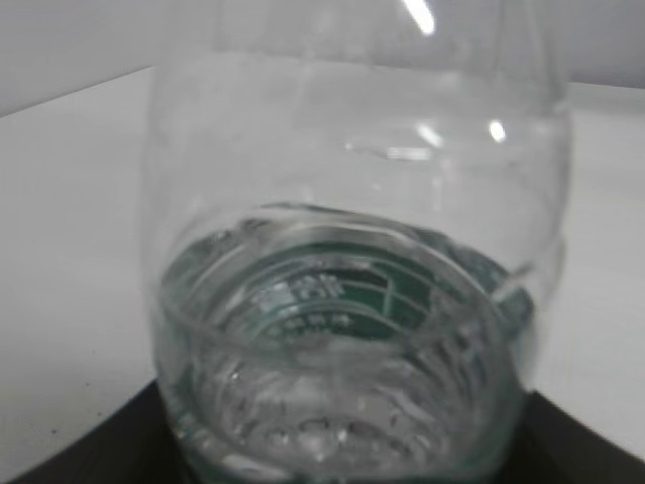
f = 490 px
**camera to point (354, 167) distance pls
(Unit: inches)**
~13.3 in

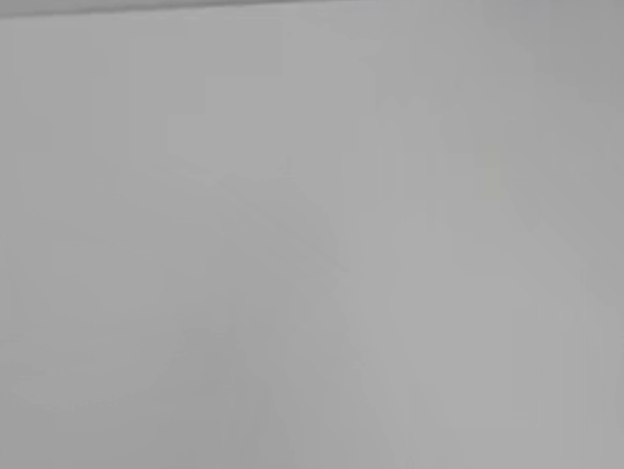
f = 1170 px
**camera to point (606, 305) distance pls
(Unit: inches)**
~20.5 in

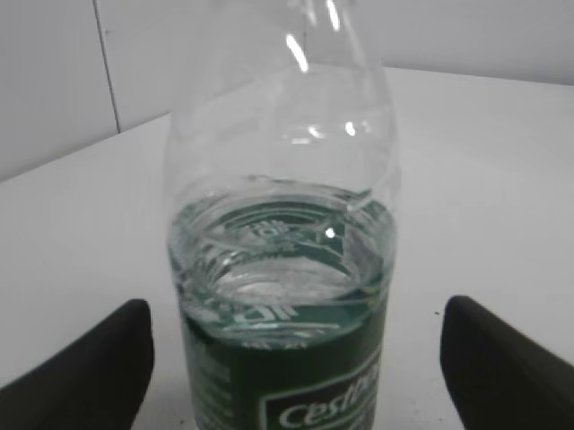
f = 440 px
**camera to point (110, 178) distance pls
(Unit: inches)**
~13.2 in

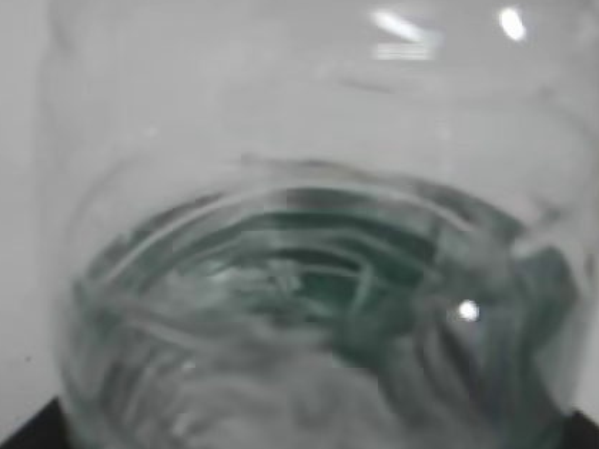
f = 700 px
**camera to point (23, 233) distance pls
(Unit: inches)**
~9.5 in

